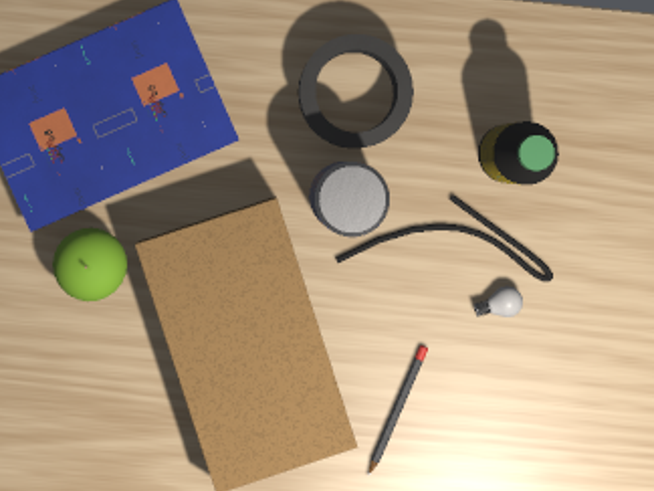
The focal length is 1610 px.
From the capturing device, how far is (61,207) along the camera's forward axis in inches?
58.55

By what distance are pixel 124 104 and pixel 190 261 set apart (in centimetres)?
16.1

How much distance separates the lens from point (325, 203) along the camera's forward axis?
1.404 m

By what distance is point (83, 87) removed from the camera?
1.482m

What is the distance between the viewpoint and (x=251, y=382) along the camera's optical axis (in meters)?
1.466

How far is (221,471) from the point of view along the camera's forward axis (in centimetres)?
146.9

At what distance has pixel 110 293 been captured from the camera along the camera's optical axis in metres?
1.481

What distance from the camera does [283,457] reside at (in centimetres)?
147.1

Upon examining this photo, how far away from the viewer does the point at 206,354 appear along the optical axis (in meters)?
1.463

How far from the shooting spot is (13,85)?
147.9 centimetres

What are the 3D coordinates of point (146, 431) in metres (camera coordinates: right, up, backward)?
(-0.171, -0.175, -1.529)

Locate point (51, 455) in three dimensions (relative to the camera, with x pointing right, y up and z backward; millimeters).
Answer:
(-259, -197, -1525)

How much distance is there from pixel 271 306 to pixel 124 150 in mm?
199

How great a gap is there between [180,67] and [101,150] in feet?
0.346

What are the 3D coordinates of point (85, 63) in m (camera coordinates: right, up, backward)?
(-0.223, 0.168, -1.481)
